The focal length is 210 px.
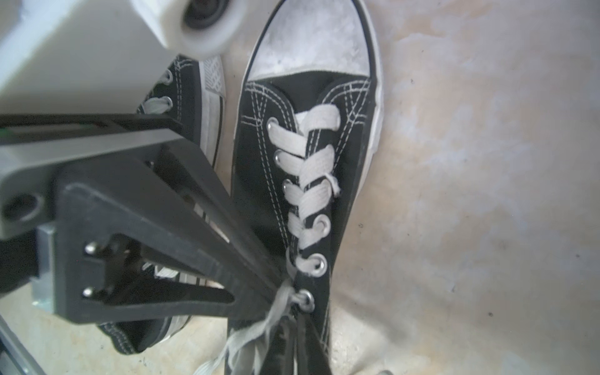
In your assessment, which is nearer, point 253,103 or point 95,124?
point 95,124

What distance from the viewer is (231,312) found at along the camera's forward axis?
87 mm

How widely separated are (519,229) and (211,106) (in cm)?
19.6

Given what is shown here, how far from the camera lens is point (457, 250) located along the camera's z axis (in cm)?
11.9

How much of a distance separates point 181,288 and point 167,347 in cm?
13.4

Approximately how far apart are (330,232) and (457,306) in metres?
0.092

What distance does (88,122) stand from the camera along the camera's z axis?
0.076 metres

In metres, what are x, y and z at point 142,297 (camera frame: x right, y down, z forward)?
(-0.060, 0.037, 0.082)

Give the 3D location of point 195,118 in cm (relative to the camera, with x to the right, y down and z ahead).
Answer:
(-6.7, -4.7, 13.9)

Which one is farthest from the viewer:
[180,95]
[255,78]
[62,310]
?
[180,95]

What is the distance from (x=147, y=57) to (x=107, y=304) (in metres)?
0.086

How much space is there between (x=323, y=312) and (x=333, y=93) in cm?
9.0

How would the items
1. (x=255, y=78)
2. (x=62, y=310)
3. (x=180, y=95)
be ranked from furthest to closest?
(x=180, y=95), (x=255, y=78), (x=62, y=310)

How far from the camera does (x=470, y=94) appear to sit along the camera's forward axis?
0.119m

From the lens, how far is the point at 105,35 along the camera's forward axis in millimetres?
61

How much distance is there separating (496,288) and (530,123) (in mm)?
84

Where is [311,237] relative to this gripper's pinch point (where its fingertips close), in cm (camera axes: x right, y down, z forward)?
(0.6, -3.4, -0.5)

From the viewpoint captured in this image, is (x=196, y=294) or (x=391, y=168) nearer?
(x=196, y=294)

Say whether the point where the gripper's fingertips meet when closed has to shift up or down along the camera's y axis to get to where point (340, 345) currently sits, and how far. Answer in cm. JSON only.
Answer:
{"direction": "down", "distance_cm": 3.9}

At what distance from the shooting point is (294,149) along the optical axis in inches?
4.05

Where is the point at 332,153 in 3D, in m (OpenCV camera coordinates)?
(0.017, -0.018, 0.095)

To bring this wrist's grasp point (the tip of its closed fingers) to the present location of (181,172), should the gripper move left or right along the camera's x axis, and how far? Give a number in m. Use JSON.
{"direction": "left", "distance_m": 0.048}

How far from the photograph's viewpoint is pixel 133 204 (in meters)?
0.062

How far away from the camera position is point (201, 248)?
2.79 inches

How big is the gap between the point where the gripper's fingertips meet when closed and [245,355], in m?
0.030

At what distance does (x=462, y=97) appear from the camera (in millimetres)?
120

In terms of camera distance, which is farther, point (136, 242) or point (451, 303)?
point (451, 303)
